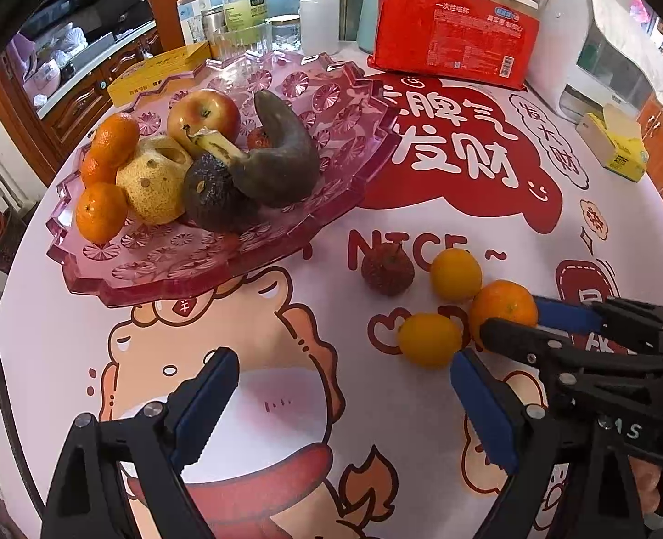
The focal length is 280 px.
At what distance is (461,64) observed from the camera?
0.997ft

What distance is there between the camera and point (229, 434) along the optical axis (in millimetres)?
137

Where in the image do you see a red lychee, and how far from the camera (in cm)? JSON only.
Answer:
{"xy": [386, 269], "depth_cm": 15.8}

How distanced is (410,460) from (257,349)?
112 mm

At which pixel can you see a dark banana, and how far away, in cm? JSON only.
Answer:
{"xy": [283, 160], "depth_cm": 13.6}

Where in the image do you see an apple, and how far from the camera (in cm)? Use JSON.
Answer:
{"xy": [203, 112], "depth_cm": 19.1}

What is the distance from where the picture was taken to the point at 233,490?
12.0 centimetres

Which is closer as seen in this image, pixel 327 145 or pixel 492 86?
pixel 327 145

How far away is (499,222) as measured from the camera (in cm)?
20.6

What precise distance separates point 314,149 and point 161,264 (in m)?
0.12

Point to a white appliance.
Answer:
(591,50)

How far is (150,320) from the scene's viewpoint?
16.8 centimetres

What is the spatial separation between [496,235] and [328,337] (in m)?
0.15

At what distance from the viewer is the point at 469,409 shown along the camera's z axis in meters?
0.09

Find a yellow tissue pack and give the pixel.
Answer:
(619, 142)

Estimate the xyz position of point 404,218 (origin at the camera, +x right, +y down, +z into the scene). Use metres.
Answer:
(0.054, -0.038, 0.205)

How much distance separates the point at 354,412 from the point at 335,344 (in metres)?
0.04

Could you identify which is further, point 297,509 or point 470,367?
point 297,509

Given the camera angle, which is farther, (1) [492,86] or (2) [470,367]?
(1) [492,86]

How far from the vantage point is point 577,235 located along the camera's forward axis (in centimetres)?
20.3

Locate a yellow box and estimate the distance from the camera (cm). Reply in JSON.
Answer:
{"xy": [159, 70], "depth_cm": 30.3}

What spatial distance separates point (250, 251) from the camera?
0.11m

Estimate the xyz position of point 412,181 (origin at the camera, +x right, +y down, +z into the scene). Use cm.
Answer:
(6.7, -7.4, 22.3)
